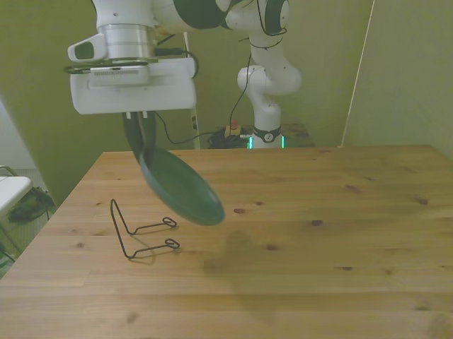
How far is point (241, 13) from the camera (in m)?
0.76
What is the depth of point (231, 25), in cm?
80.6
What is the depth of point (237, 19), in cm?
77.4
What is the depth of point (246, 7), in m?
0.73
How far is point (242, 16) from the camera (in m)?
0.76
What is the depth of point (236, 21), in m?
0.78
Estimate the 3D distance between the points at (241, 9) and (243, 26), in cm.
4.7
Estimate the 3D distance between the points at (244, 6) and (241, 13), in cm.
2.8
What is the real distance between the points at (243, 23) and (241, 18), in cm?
1.4
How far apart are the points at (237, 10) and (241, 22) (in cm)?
3.0
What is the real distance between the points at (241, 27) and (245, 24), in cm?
2.1
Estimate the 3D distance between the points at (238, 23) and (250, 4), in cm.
6.4
